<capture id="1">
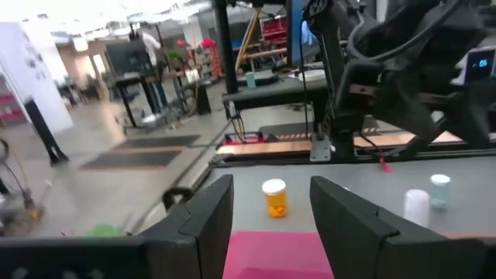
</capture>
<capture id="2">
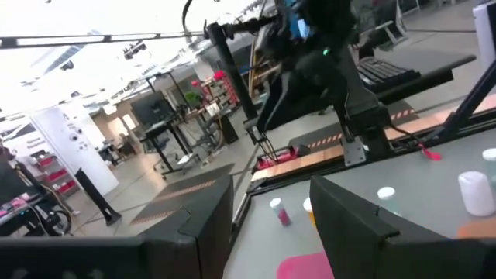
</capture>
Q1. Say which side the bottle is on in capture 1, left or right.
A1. right

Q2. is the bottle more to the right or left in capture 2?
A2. right

